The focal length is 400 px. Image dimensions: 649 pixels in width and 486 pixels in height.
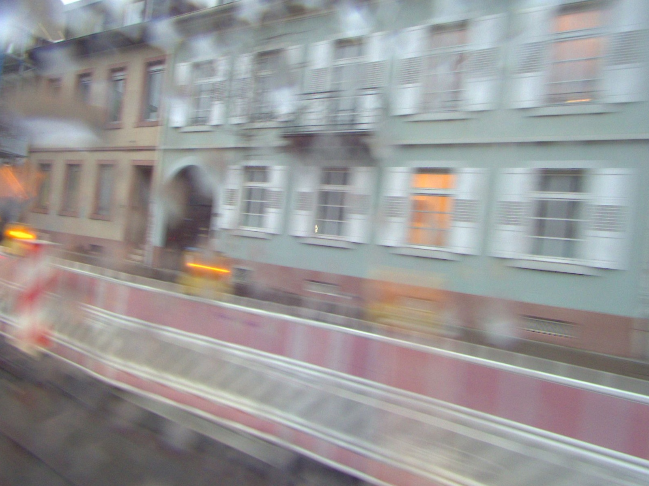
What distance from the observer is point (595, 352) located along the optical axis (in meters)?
8.25

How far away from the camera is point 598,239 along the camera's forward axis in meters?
8.40

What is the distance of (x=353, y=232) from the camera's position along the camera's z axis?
10870mm

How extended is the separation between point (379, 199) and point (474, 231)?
8.19 feet

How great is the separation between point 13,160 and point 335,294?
53.2ft

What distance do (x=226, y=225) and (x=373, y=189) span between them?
5027mm

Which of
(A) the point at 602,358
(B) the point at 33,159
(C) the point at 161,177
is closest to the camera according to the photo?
(A) the point at 602,358

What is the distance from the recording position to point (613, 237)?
27.2 ft

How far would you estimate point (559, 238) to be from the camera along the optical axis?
8.90 metres

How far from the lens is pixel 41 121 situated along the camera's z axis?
722 inches

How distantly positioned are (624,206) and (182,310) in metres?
9.07

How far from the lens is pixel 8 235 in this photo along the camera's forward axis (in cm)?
387

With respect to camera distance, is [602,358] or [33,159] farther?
[33,159]

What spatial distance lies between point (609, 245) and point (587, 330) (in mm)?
1736

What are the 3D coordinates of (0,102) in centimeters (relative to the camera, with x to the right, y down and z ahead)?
(-1387, -579, 1694)

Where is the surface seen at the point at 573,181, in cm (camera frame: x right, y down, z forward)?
(557, -133, 913)

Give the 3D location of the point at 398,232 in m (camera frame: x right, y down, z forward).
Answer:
(1.89, -0.25, 10.31)

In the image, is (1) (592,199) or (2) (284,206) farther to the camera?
(2) (284,206)

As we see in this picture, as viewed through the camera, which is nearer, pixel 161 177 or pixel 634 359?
pixel 634 359

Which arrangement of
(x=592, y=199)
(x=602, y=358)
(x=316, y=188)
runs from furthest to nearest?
(x=316, y=188) → (x=592, y=199) → (x=602, y=358)

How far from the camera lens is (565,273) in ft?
28.3

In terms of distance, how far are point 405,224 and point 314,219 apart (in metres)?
2.67

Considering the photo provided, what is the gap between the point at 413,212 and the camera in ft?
34.1
